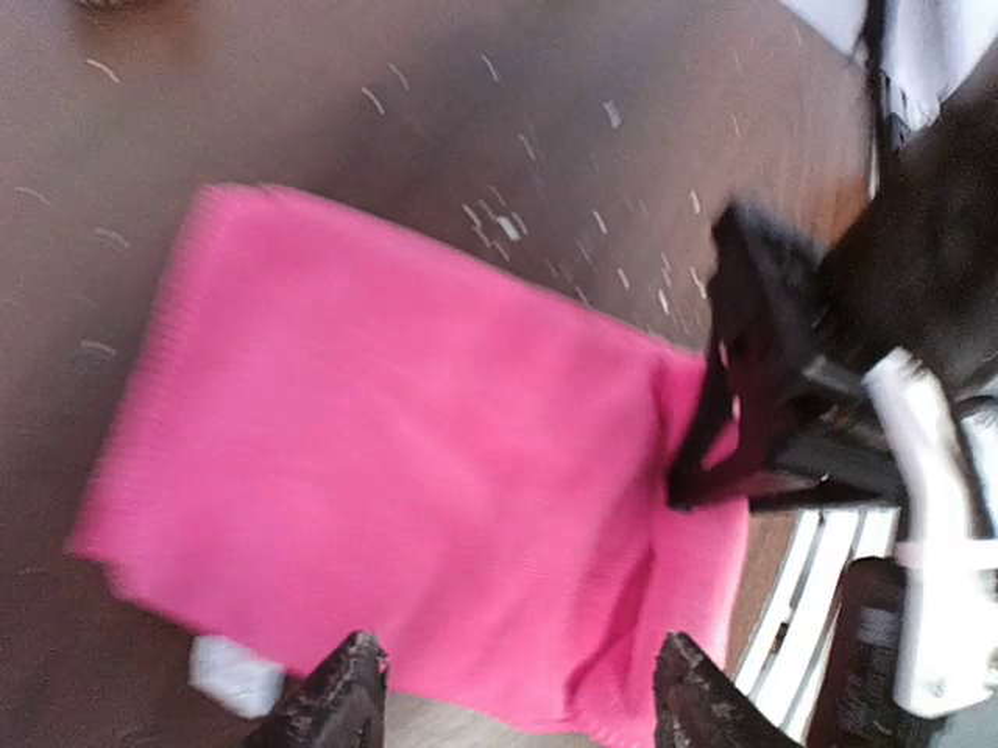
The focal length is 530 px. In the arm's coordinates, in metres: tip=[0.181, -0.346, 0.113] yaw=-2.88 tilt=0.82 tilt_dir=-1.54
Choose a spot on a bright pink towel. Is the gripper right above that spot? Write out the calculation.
Bright pink towel: pixel (376, 435)
Where the gripper would land: (460, 627)
Offset right in the image: about -0.033 m
Offset up in the image: about 0.066 m
Image right, in the arm's axes = (cos(yaw), sin(yaw)) = (cos(-2.88), sin(-2.88)) = (-0.966, -0.259)
Image up, in the arm's axes = (-sin(yaw), cos(yaw)) = (0.259, -0.966)
Move = offset right * image right + offset up * image up = -0.033 * (-0.966, -0.259) + 0.066 * (0.259, -0.966) = (0.049, -0.055) m
Goal = tip + move = (0.181, -0.346) + (0.049, -0.055) = (0.230, -0.401) m
Length of the move = sqrt(0.049^2 + (-0.055)^2) = 0.074 m
Lined up (within 0.02 m)? 0.074 >= 0.02, so no
